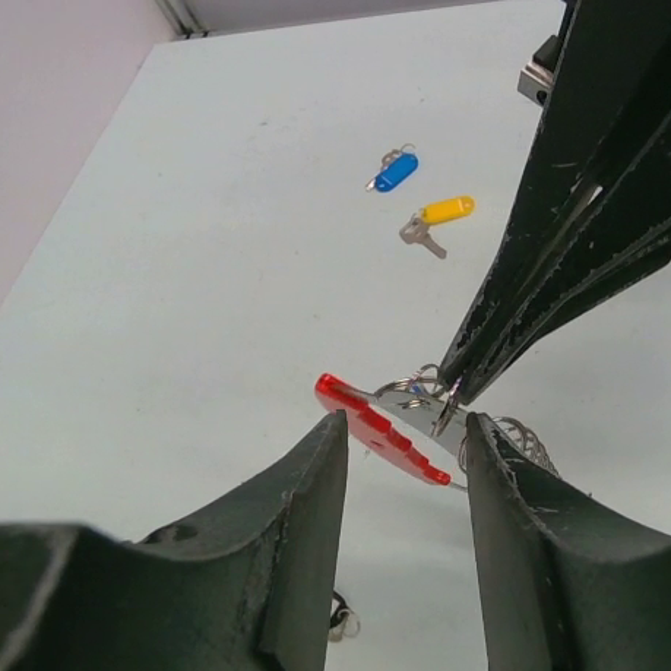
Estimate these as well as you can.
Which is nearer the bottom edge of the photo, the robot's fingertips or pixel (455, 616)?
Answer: pixel (455, 616)
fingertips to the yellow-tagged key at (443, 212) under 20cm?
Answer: nope
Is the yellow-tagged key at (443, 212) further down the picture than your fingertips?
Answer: nope
